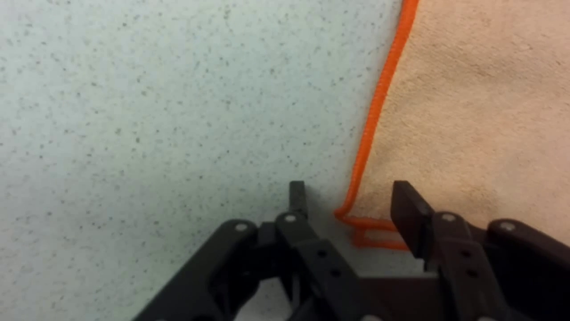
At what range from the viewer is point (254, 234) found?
11.6cm

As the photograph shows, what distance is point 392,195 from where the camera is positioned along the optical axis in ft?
0.56

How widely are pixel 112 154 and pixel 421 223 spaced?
0.15 meters

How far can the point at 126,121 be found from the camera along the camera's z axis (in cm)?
16.1

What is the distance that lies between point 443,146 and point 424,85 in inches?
1.42

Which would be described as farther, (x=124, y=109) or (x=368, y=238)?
(x=368, y=238)

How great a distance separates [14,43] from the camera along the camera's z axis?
0.15 m

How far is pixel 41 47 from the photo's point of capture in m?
0.15

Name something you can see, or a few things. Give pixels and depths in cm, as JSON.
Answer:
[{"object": "towel", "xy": [481, 112], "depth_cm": 18.0}]

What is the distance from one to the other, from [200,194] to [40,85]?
0.295ft

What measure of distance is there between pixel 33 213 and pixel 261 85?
0.434 ft

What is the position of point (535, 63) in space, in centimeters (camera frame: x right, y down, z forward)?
(13.2, -5.2, 17.3)

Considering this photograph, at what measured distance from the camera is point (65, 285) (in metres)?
0.18

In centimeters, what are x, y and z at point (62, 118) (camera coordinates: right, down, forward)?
(-10.8, -2.1, 15.8)

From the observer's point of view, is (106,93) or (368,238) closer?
(106,93)

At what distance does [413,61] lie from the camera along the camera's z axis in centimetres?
16.6

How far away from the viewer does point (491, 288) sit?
81 millimetres
